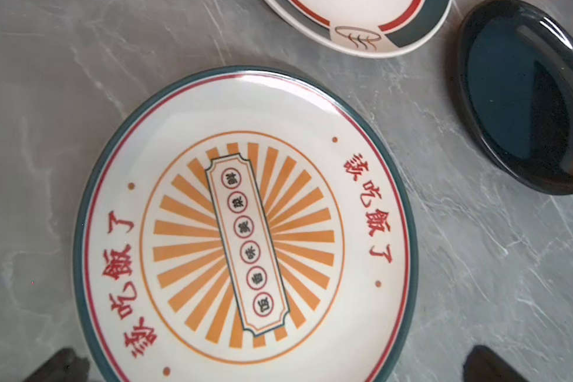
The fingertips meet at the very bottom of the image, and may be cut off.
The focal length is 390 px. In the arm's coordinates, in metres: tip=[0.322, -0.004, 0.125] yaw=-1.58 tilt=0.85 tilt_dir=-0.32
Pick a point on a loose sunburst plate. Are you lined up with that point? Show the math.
Loose sunburst plate: pixel (243, 250)
Going straight down, the gripper lands at: (196, 333)
Error right in the image: about 0.023 m
Error up in the image: about 0.037 m
Image right, in the arm's axes = (cos(yaw), sin(yaw)) = (cos(-1.58), sin(-1.58)) = (-0.009, -1.000)
Image up, in the arm's axes = (-sin(yaw), cos(yaw)) = (1.000, -0.009)
Move = error right * image right + error up * image up = 0.023 * (-0.009, -1.000) + 0.037 * (1.000, -0.009) = (0.037, -0.023) m
New position = tip + move = (0.322, -0.004) + (0.037, -0.023) = (0.359, -0.027) m
Distance to move = sqrt(0.037^2 + (-0.023)^2) = 0.044 m
Lined up (within 0.02 m)? 0.044 >= 0.02, so no
